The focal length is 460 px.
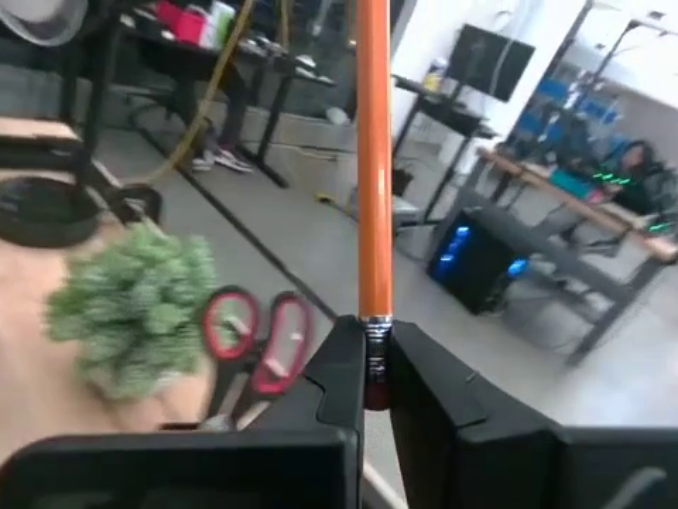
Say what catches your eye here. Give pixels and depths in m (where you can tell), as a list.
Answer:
- dark band [373, 355]
- pencil [370, 157]: 0.102 m

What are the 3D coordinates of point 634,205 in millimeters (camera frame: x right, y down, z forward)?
(1794, -295, 2747)

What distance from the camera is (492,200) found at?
315.9cm

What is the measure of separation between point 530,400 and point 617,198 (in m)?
1.468

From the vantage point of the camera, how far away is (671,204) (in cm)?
278.8

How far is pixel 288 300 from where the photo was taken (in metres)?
0.289

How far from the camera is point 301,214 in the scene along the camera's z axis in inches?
117.36

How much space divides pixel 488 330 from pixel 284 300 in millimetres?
2491

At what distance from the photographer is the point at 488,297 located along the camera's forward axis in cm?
264.6

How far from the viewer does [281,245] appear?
2.535m

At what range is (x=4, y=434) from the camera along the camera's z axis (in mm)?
336

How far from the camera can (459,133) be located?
308.0 cm

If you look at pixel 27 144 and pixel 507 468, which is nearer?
pixel 507 468

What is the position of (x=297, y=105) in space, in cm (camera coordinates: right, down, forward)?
(-44.6, -159.5, 486.9)

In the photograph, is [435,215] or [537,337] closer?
[537,337]

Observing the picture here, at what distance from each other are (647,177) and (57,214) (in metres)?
3.350

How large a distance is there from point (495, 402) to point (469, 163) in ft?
11.183

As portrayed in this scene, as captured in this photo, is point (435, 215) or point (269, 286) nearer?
point (269, 286)
